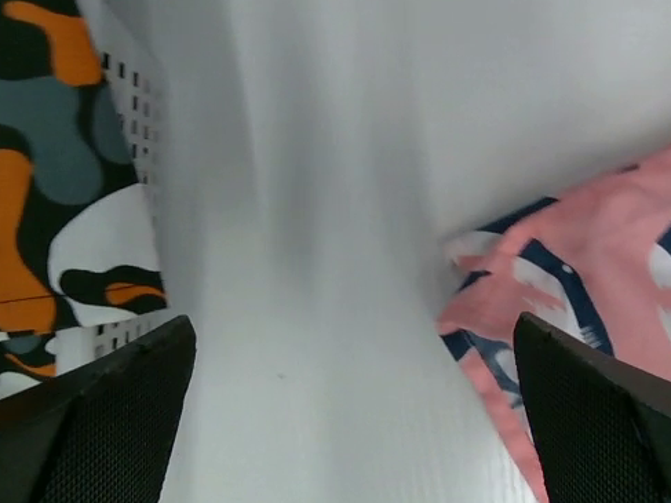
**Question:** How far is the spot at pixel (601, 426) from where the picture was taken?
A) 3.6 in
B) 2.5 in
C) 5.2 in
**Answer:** A) 3.6 in

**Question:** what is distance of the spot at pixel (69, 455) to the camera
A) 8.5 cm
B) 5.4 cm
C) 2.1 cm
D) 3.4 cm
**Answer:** A) 8.5 cm

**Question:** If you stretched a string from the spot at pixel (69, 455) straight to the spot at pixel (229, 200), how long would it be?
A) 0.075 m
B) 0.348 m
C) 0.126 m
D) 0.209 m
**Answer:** D) 0.209 m

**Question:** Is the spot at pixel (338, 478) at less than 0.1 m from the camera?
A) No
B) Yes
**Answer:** A) No

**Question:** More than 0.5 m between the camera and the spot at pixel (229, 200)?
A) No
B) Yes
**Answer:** A) No

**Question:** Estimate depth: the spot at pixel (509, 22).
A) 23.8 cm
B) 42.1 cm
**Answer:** A) 23.8 cm

